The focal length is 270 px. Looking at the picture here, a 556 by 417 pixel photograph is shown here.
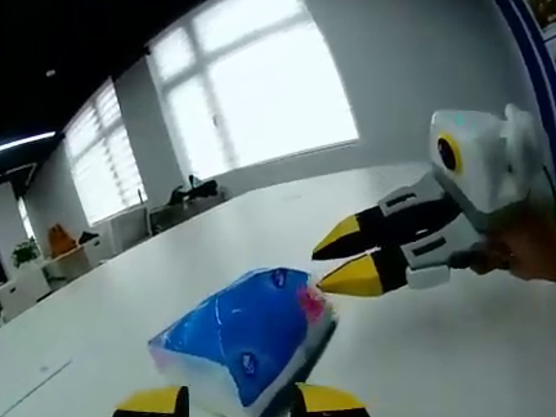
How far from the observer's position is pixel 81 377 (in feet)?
0.676

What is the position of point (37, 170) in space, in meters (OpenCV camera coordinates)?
(-4.924, -1.116, 4.061)

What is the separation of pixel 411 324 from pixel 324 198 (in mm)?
652

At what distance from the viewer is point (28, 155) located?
340.7 centimetres

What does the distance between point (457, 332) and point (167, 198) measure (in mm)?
3164

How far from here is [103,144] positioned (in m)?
3.283

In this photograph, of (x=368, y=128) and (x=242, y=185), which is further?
(x=242, y=185)

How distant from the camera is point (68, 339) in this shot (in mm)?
308

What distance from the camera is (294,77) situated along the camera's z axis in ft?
7.124

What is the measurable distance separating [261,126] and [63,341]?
232.2 centimetres

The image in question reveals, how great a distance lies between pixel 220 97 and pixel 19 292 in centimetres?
290.5

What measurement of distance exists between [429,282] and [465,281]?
0.119 metres

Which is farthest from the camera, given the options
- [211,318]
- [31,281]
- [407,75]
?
[31,281]

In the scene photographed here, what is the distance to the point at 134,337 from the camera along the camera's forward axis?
283mm

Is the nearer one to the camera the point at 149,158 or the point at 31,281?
the point at 31,281

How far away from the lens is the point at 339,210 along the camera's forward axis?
2.119 feet

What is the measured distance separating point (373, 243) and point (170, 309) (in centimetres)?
28.9

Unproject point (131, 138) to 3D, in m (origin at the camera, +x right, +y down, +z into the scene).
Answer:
(-1.786, -0.963, 3.021)

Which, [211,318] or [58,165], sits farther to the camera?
[58,165]

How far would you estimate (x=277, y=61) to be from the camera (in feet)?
7.171

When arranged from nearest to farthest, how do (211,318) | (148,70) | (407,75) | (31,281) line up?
(211,318) → (407,75) → (31,281) → (148,70)

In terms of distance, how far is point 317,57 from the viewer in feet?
6.687

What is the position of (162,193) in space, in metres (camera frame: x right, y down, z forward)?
(-1.339, -0.208, 3.012)
